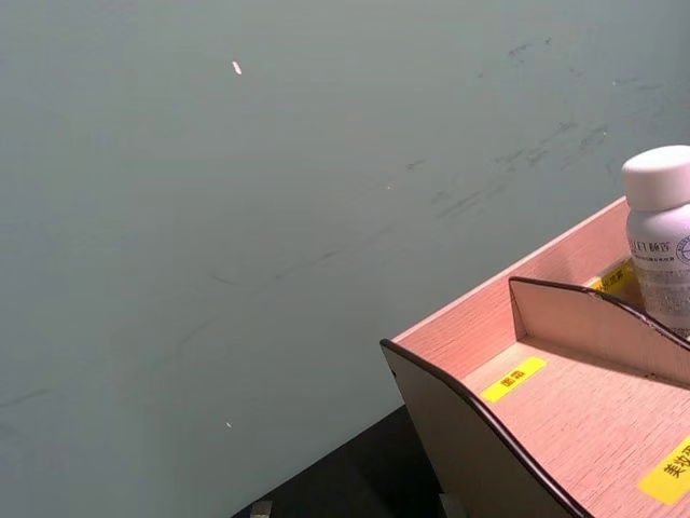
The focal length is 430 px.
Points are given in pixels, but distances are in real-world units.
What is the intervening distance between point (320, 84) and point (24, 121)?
225 millimetres

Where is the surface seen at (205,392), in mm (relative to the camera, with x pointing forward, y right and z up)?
(388, -130, -128)

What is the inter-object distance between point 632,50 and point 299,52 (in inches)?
14.39

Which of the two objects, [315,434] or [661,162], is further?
[315,434]

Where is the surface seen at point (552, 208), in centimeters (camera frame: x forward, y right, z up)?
(46.3, 22.5, 4.8)

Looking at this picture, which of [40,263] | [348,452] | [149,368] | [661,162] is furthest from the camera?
[348,452]

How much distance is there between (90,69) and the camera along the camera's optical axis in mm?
312

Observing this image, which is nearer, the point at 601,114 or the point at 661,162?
the point at 661,162

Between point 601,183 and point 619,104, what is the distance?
88mm

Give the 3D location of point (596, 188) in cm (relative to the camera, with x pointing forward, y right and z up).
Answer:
(47.6, 28.2, 7.2)

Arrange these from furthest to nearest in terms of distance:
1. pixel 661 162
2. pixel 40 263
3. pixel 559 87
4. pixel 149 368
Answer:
pixel 559 87
pixel 149 368
pixel 40 263
pixel 661 162

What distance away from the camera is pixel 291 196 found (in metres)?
0.376

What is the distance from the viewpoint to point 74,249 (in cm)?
33.2

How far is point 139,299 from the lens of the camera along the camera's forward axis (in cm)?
35.4

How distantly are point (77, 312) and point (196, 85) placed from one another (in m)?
0.206

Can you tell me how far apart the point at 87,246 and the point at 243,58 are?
0.638 ft

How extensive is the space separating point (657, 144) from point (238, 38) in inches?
18.61

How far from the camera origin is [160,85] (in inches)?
12.89

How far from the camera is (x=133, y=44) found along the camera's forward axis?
0.317 metres

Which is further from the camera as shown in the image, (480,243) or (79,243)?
(480,243)

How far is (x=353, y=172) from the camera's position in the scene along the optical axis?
388 mm

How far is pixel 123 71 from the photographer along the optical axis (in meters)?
0.318

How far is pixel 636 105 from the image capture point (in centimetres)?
47.0
